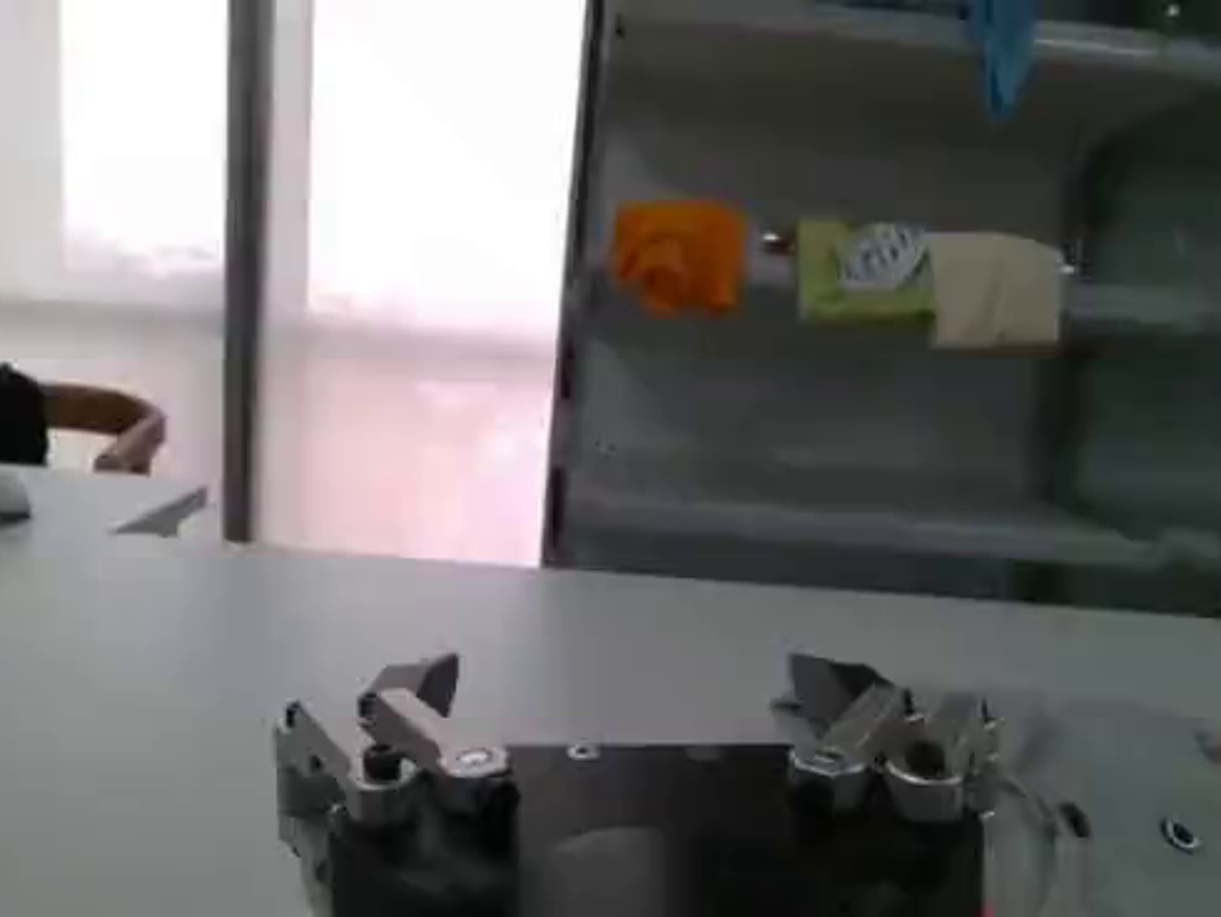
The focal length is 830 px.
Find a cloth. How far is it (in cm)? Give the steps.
Position in the image: (679, 252)
Opposite edges: (611, 256), (746, 256)
Size in the image = 746 - 611 = 135 px
Physical size ≈ 18.6 cm
Depth = focal length * physical size / size in the image = 830 * 18.6 / 135 = 114.4 cm
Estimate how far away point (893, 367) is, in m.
1.544
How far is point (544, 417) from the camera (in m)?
1.751
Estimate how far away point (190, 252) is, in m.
1.749
